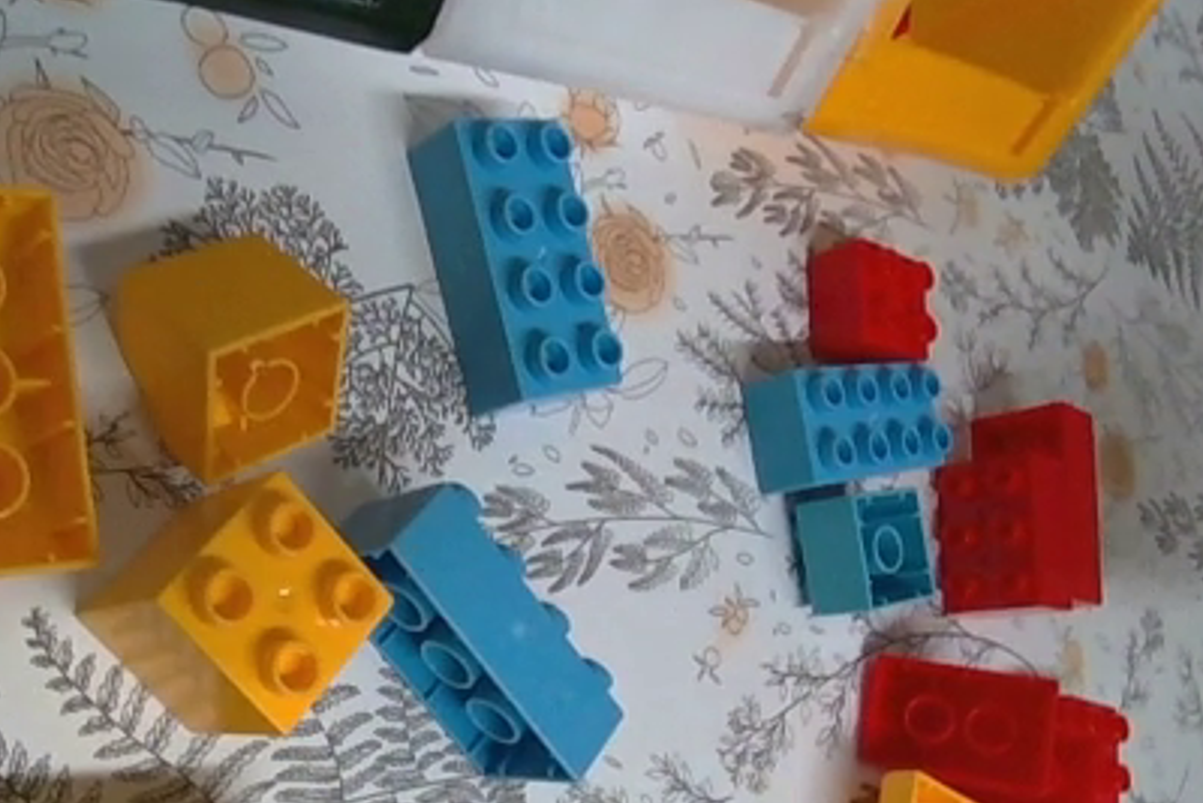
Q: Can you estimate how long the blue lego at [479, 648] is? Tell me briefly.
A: Roughly 6.7 cm at its longest.
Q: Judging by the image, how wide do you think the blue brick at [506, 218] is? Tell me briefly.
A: 3.7 cm, roughly.
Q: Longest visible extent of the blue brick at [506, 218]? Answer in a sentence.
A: My estimate is 6.2 cm.
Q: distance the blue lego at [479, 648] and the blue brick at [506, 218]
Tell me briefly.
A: roughly 9.4 cm
